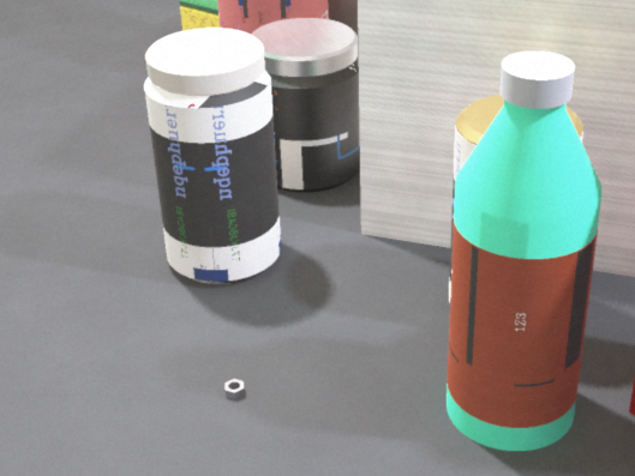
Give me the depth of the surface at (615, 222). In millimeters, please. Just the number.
614
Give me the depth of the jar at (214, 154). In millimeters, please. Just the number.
583
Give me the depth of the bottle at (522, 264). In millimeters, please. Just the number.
450
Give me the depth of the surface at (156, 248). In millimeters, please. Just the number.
674
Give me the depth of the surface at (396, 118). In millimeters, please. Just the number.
627
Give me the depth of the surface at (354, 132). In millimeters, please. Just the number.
717
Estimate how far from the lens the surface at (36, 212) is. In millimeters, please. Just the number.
718
